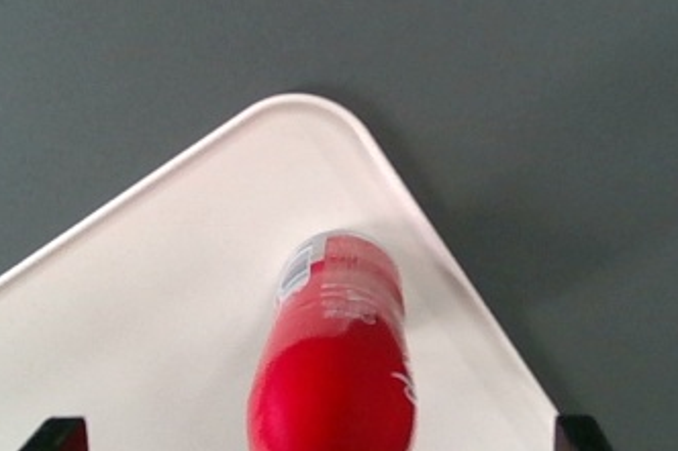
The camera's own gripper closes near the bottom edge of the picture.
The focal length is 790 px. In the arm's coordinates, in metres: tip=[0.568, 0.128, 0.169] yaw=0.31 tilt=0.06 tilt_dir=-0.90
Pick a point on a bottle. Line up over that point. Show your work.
Bottle: at (333, 405)
Where the gripper would land: (332, 207)
Offset right in the image ~ 0.002 m
Offset up in the image ~ -0.024 m
Image right, in the arm's axes = (cos(yaw), sin(yaw)) = (cos(0.31), sin(0.31)) = (0.952, 0.305)
Image up, in the arm's axes = (-sin(yaw), cos(yaw)) = (-0.305, 0.952)
Move = offset right * image right + offset up * image up = 0.002 * (0.952, 0.305) + (-0.024) * (-0.305, 0.952) = (0.009, -0.022) m
New position = tip + move = (0.568, 0.128) + (0.009, -0.022) = (0.577, 0.106) m
Distance to move = sqrt(0.009**2 + (-0.022)**2) = 0.024 m
Lined up to begin with (within 0.02 m)? 0.024 >= 0.02, so no
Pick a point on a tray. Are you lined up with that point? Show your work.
Tray: at (133, 323)
Where the gripper would land: (332, 207)
Offset right in the image ~ -0.088 m
Offset up in the image ~ -0.051 m
Image right, in the arm's axes = (cos(yaw), sin(yaw)) = (cos(0.31), sin(0.31)) = (0.952, 0.305)
Image up, in the arm's axes = (-sin(yaw), cos(yaw)) = (-0.305, 0.952)
Move = offset right * image right + offset up * image up = -0.088 * (0.952, 0.305) + (-0.051) * (-0.305, 0.952) = (-0.068, -0.075) m
New position = tip + move = (0.568, 0.128) + (-0.068, -0.075) = (0.500, 0.053) m
Distance to move = sqrt((-0.068)**2 + (-0.075)**2) = 0.101 m
Lined up (within 0.02 m)? 0.101 >= 0.02, so no
